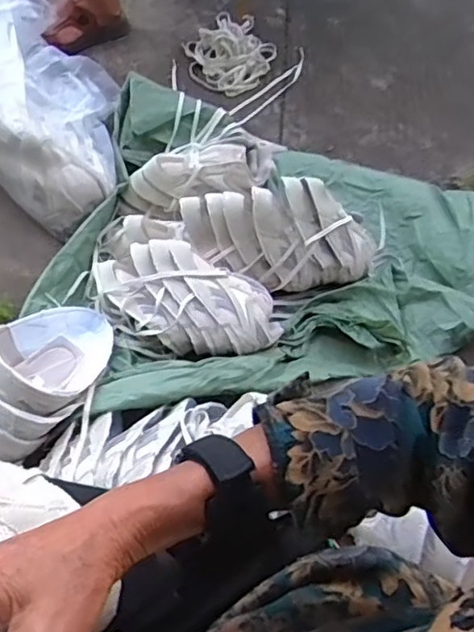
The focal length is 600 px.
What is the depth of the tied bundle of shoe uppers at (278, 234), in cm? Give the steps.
Opposite edges: (198, 253), (356, 221)
Actual span ≈ 24.0 cm
Span in pixels = sqrt((356 - 198)^2 + (253 - 221)^2) = 161 px
Depth = focal length * actual span / span in pixels = 600 * 24.0 / 161 = 89.4 cm
